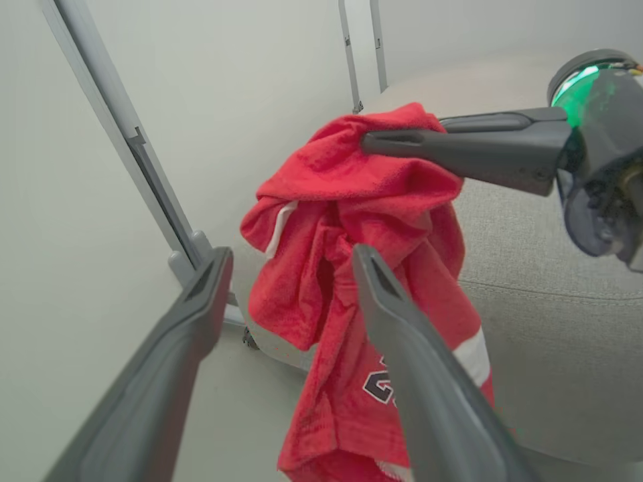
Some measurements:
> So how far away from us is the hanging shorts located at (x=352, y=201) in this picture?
15.6 cm.
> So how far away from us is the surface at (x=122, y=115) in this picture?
58.0 cm.
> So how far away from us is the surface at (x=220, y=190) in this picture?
82.3 cm.
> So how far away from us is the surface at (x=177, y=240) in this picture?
71.7 cm.
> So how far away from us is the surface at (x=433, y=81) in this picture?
87.8 cm.
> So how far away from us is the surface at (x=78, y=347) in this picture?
54.0 cm.
